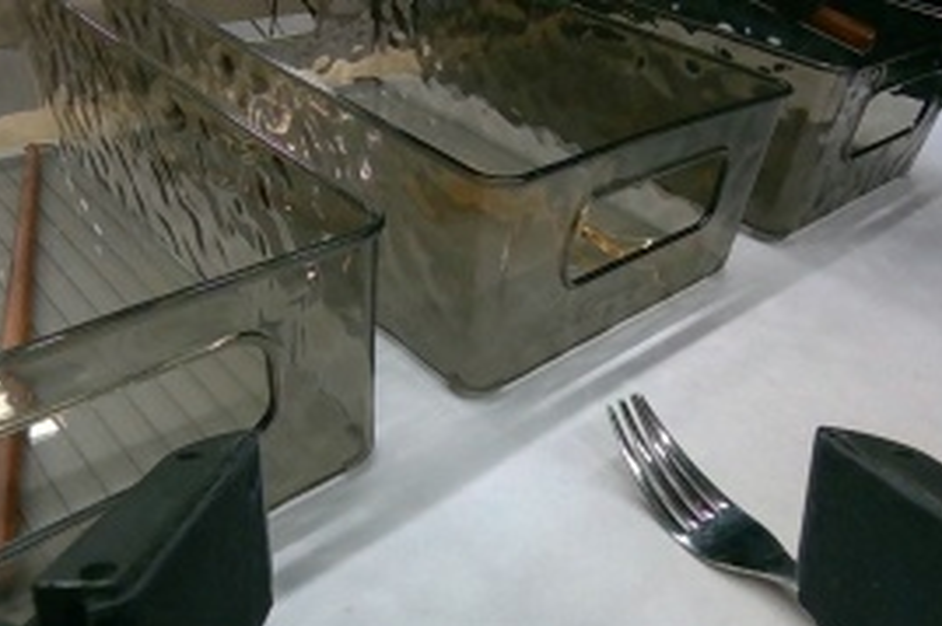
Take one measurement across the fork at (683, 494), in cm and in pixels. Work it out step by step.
Physical span ≈ 6.5 cm
Endpoints: (606, 411), (759, 575)
Apparent span = √((759 − 606)² + (575 − 411)²) = 224 px
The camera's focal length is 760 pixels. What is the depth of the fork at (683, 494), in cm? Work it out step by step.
Distance from the camera = focal length × physical span ÷ apparent span = 760 × 6.5 ÷ 224 = 22.1 cm
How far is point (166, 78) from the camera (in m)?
0.23
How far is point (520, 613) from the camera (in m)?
0.19
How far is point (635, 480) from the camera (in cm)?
22.9
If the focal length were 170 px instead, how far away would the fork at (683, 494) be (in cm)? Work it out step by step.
Distance from the camera = focal length × physical span ÷ apparent span = 170 × 6.5 ÷ 224 = 4.9 cm
